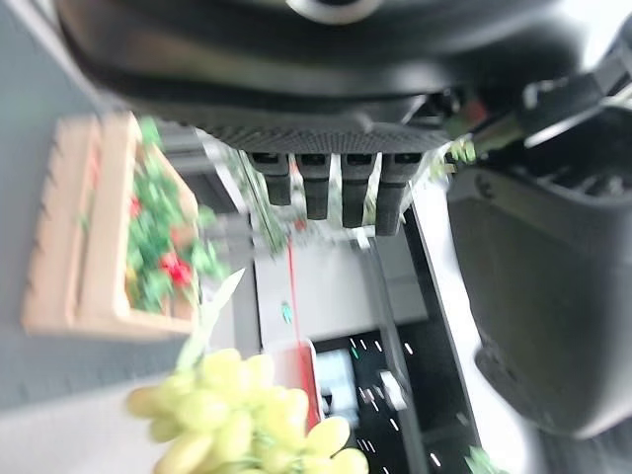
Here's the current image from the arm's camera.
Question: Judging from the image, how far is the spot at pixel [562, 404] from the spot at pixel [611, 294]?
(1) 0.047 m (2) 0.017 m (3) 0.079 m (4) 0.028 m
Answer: 1

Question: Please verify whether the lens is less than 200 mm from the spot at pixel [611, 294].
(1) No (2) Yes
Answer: 2

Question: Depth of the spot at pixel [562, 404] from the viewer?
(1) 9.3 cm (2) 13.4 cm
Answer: 1

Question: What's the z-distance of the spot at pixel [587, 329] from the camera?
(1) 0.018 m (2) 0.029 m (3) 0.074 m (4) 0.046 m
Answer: 3

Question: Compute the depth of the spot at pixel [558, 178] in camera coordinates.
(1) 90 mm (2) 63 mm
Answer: 2

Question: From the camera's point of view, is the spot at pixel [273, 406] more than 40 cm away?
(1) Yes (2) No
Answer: 2

